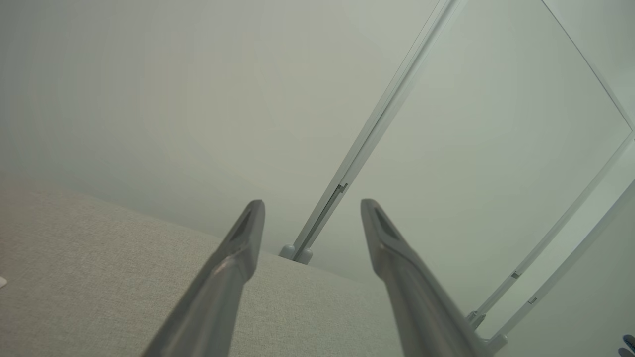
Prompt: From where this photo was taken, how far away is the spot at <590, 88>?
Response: 0.823 metres.

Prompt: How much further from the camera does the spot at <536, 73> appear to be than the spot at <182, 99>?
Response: 0.185 metres.

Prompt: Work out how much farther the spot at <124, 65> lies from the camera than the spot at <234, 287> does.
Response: 0.443 metres.

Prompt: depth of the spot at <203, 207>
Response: 0.683 metres.

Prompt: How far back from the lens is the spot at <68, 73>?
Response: 0.495 metres.

